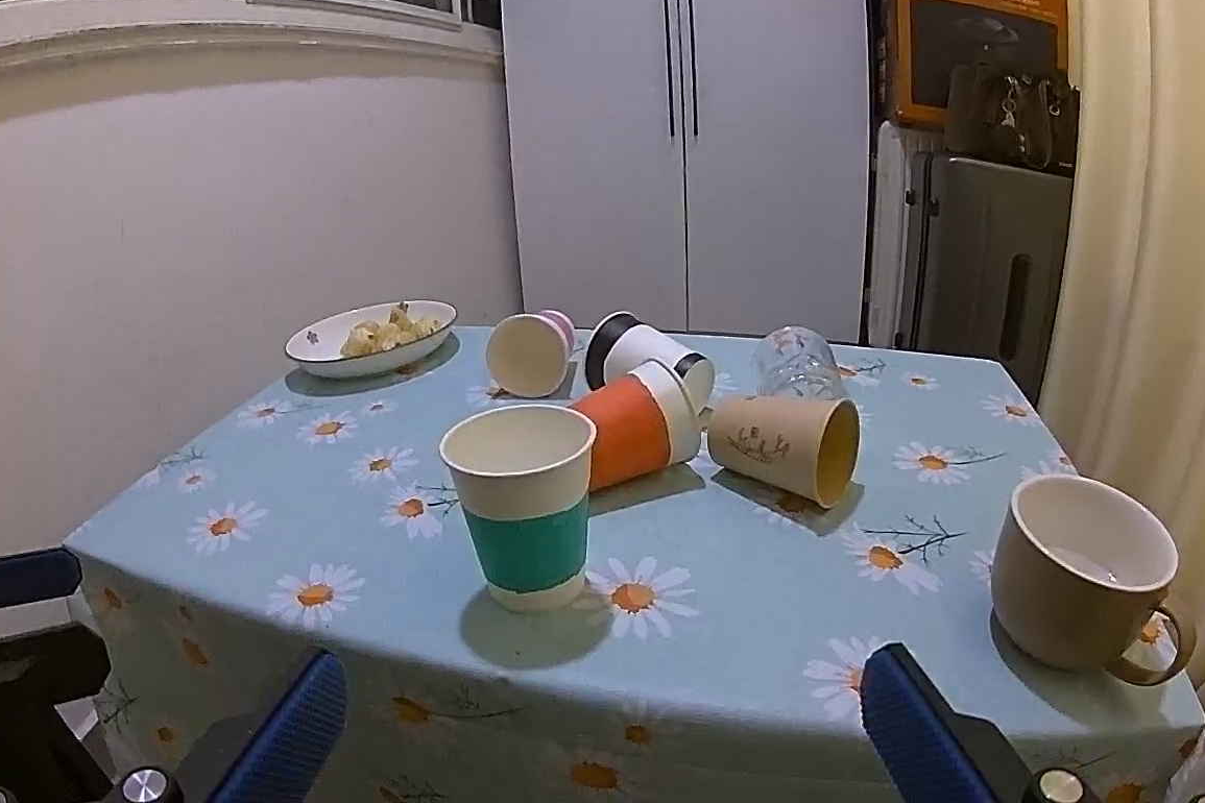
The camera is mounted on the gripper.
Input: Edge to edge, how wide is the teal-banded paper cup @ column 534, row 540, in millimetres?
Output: 61 millimetres
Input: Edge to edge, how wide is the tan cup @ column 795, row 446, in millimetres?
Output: 58 millimetres
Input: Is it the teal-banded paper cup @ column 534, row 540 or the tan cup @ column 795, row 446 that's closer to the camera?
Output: the teal-banded paper cup
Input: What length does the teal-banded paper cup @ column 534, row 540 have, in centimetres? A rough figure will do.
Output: 11 centimetres
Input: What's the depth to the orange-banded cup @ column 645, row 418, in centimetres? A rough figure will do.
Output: 41 centimetres
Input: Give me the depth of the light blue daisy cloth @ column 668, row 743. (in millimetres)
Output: 281 millimetres
